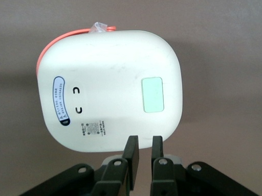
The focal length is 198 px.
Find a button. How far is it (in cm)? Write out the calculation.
Position in the image: (152, 95)
Endpoints: (151, 77), (154, 112)
Apparent span = √((154 − 151)² + (112 − 77)²) = 35 px
Physical span ≈ 4.4 cm
Depth = focal length × physical span / apparent span = 198 × 4.4 / 35 = 24.9 cm
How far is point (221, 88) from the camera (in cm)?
43.6
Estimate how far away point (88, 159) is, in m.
0.46
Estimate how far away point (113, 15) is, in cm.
40.8
